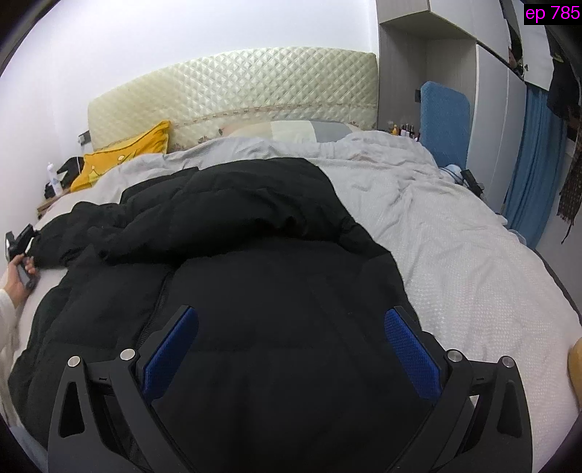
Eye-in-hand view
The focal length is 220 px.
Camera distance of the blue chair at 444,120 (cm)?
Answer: 73.4cm
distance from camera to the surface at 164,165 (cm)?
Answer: 60.1cm
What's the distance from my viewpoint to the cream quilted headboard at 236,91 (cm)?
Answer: 94.1cm
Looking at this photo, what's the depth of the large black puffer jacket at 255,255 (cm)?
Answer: 28.9cm
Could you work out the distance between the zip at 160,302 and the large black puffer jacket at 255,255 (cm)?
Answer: 13.4cm
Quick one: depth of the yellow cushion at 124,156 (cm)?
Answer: 84.7cm
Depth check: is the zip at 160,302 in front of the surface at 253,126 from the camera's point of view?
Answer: yes
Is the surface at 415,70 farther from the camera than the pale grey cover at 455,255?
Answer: yes
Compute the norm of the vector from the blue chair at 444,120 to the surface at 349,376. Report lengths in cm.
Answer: 111.4cm
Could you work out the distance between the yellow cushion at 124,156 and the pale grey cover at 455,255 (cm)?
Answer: 132.9cm
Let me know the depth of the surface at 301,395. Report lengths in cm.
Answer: 13.4cm
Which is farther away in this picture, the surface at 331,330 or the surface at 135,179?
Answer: the surface at 135,179
